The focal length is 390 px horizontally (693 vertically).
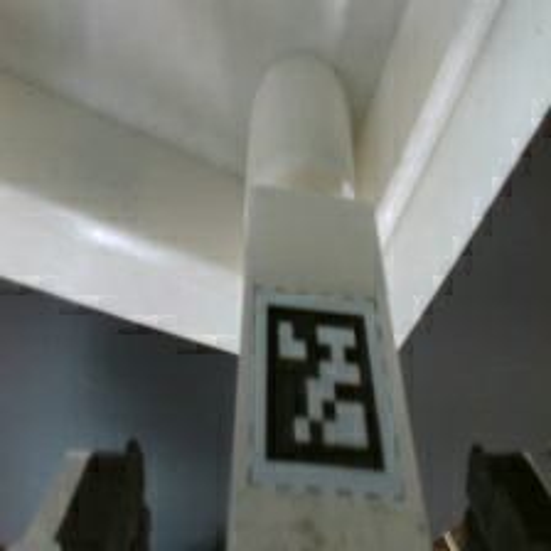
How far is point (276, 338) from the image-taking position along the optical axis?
7.7 centimetres

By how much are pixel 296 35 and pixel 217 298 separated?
0.175 feet

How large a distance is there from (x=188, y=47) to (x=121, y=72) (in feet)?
0.072

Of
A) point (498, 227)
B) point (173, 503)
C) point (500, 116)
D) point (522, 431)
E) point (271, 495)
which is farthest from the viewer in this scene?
point (173, 503)

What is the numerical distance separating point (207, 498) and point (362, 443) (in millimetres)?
237

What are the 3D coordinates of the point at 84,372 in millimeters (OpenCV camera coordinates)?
(-104, 31, 208)

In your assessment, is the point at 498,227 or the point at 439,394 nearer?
the point at 498,227

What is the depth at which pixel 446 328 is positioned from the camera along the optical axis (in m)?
0.184

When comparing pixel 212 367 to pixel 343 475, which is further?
pixel 212 367

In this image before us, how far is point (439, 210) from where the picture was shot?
4.24 inches

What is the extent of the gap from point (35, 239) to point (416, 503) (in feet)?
0.374

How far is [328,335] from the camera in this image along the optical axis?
0.258 ft

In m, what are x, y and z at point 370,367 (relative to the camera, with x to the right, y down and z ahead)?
(0.018, 0.011, 0.076)

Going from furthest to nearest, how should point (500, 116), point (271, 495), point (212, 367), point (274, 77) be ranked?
point (212, 367)
point (274, 77)
point (500, 116)
point (271, 495)

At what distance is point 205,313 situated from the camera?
5.26 inches

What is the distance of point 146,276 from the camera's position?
12.5cm

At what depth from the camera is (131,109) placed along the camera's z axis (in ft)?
0.411

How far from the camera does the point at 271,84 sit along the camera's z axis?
0.378ft

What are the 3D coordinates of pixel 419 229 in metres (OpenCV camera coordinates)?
(0.040, -0.007, 0.111)

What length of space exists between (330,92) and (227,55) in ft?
0.103

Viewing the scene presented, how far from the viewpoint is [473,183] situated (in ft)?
0.338

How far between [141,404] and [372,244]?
0.173m

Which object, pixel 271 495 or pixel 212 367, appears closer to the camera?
pixel 271 495
